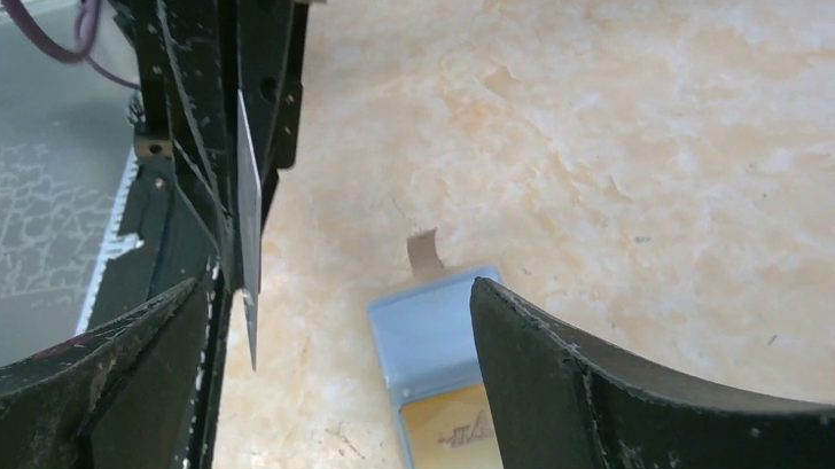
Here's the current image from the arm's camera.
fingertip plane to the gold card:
0.9 inches
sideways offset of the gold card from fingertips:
2.5 inches to the right
